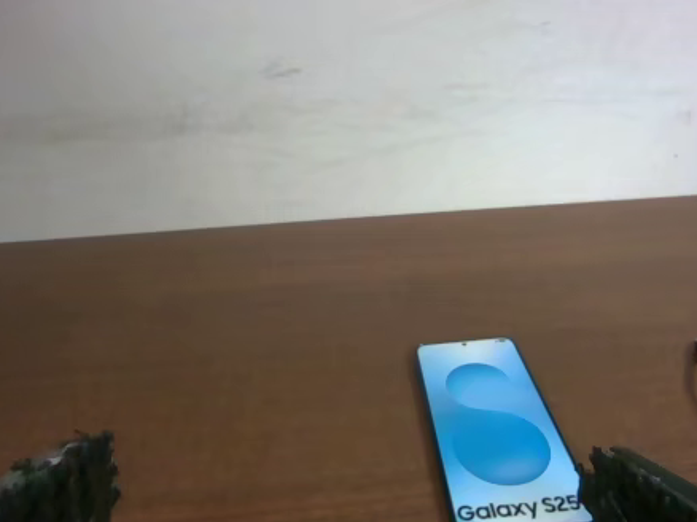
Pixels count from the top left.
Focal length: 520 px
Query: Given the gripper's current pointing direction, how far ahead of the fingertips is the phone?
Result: About 6.2 inches.
